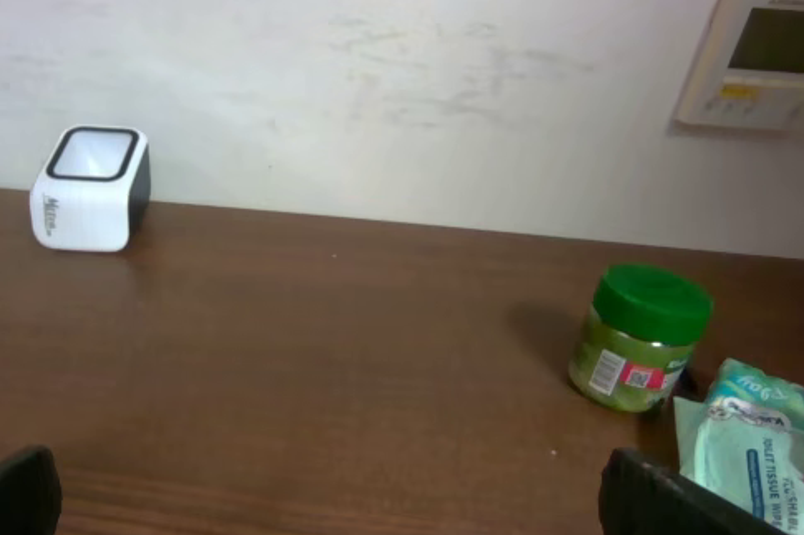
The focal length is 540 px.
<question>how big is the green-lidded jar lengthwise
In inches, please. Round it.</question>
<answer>4 inches</answer>
